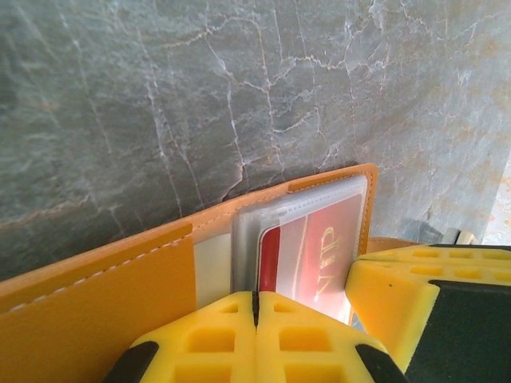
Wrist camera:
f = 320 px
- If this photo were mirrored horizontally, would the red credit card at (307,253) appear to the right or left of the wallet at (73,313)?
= left
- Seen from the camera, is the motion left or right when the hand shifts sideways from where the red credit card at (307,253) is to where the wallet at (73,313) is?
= left
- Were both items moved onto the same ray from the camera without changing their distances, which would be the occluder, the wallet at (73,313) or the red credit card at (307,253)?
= the wallet
